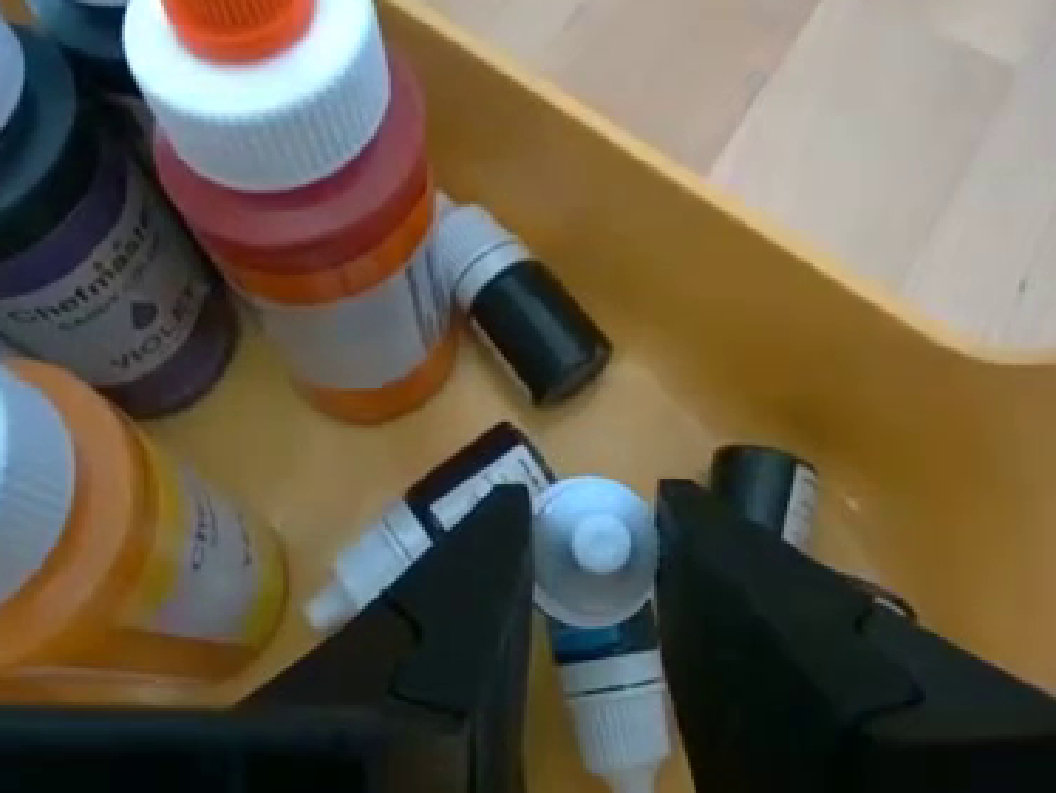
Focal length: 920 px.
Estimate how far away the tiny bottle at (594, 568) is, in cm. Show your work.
True size ≈ 1.8 cm
Edges: (594, 477), (594, 627)
Size in pixels = 627 - 477 = 150 px
Depth = focal length * true size / size in pixels = 920 * 1.8 / 150 = 11.0 cm
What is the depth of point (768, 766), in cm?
7.0
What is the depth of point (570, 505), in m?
0.111
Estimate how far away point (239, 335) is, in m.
0.194
